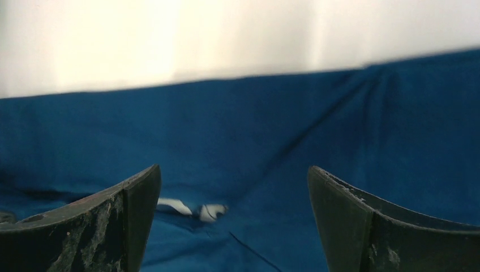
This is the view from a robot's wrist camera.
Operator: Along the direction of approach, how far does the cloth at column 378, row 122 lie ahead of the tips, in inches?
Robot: Approximately 1.5 in.
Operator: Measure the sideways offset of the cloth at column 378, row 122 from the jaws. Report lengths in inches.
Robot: Right: 4.0 in.
